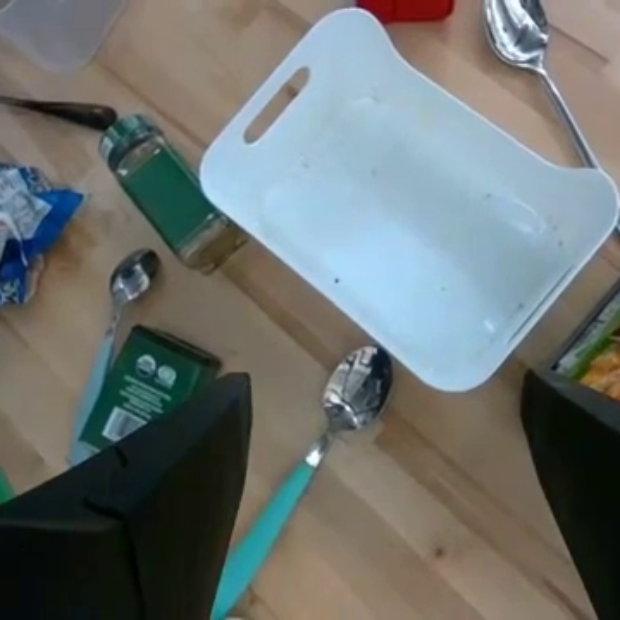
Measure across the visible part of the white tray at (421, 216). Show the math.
Actual span: about 14.4 cm
Opposite edges: (323, 293), (475, 113)
Span in the image = sqrt((475 - 323)^2 + (293 - 113)^2) = 236 px
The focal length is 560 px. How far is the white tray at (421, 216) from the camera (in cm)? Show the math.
Distance from the camera = focal length * actual span / span in the image = 560 * 14.4 / 236 = 34.2 cm
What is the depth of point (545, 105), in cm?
37.1
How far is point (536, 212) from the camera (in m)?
0.355
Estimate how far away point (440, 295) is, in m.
0.357
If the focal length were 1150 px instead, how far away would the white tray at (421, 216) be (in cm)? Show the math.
Distance from the camera = focal length * actual span / span in the image = 1150 * 14.4 / 236 = 70.2 cm
